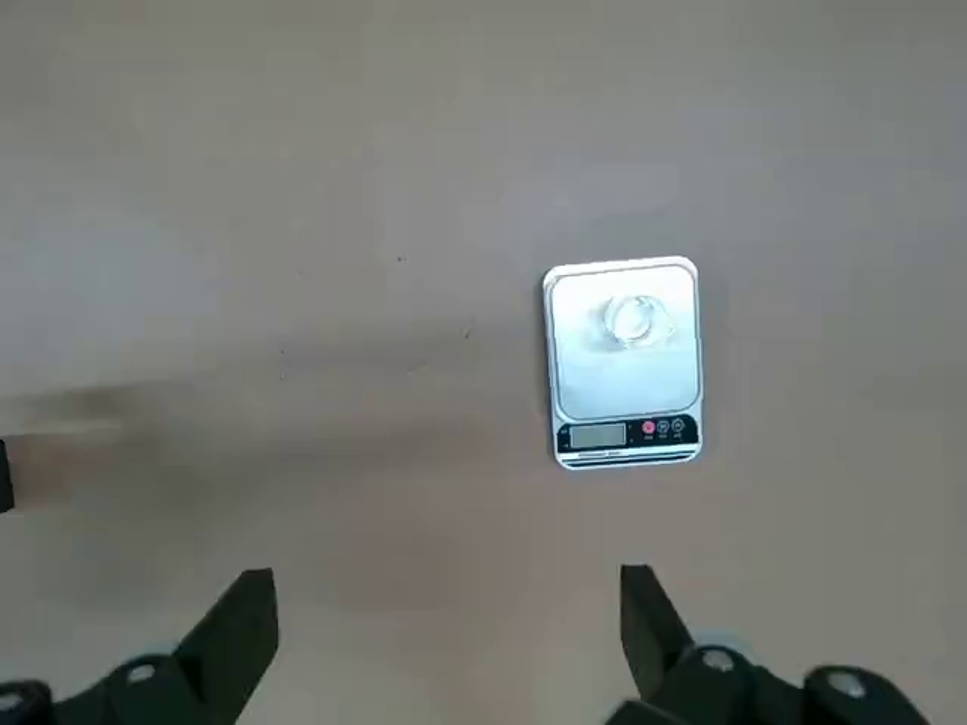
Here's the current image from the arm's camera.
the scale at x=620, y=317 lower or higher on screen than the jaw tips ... higher
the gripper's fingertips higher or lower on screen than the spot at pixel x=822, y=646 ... higher
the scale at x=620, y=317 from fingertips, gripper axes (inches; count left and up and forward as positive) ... [-5.2, +2.1, +15.8]
